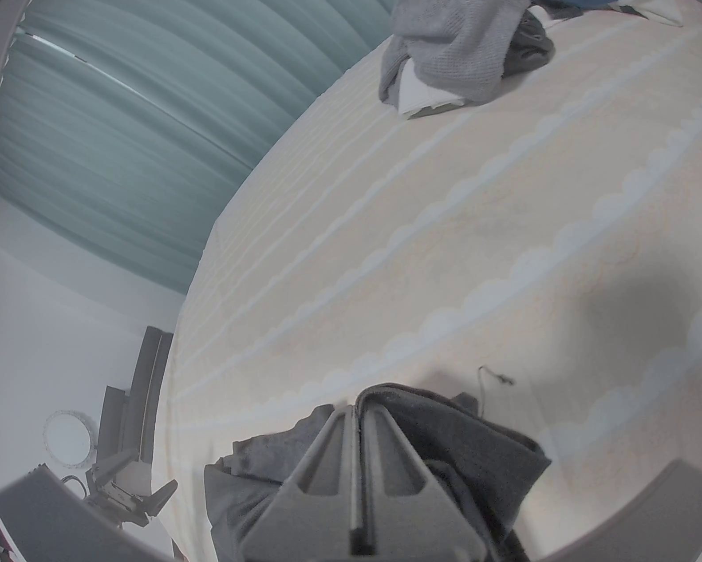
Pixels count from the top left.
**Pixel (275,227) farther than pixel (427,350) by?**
around 10.0 inches

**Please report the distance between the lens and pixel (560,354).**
around 3.0 inches

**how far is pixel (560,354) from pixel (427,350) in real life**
around 2.6 inches

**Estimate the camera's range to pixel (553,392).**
around 2.8 inches

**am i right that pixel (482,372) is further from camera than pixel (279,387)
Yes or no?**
no

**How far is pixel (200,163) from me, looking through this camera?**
around 47.4 inches

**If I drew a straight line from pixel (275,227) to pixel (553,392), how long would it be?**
around 15.5 inches

